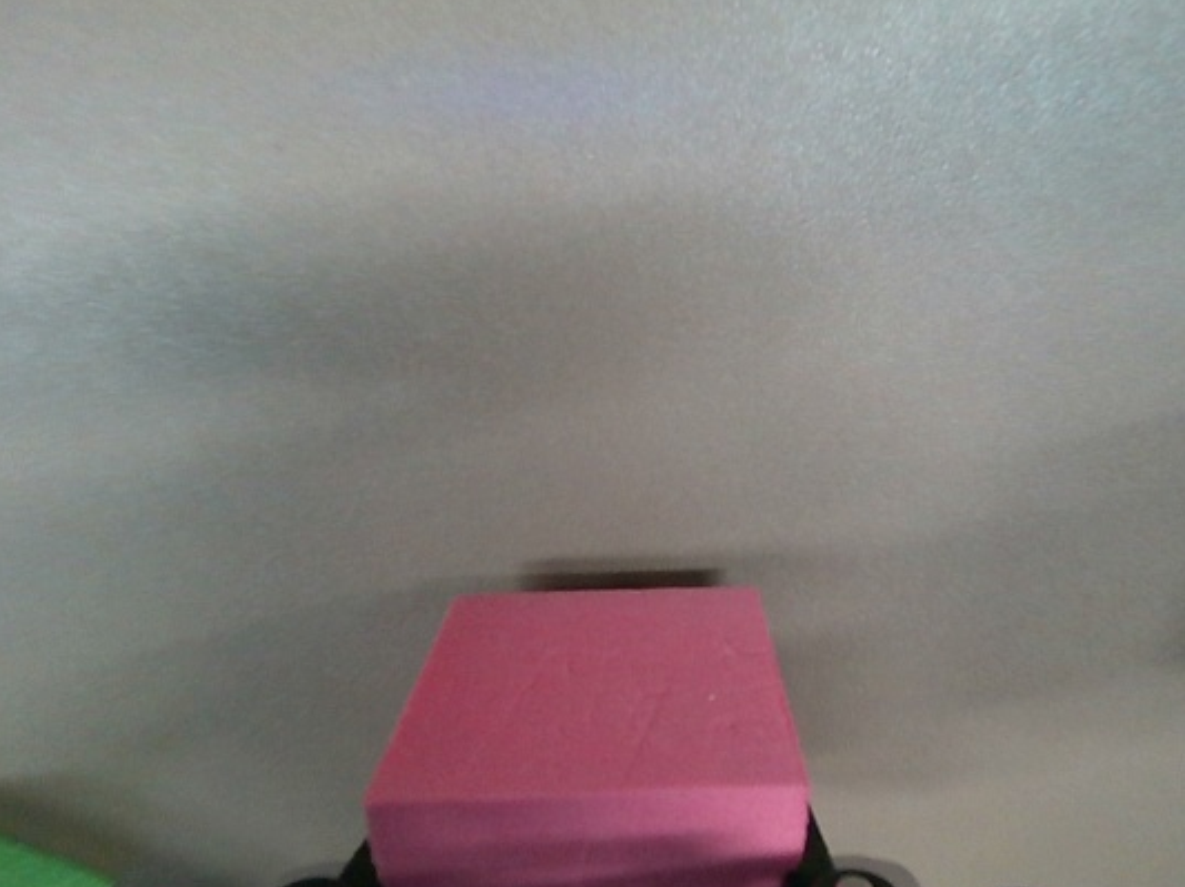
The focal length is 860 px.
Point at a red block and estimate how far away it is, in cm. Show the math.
Pixel: (590, 796)
Edges: (367, 804), (805, 804)
Apparent size = 805 − 367 = 438 px
True size ≈ 5.7 cm
Depth = focal length × true size / apparent size = 860 × 5.7 / 438 = 11.2 cm
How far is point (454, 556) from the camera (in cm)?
18.0
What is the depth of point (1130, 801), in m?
0.204
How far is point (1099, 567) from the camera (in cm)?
18.3
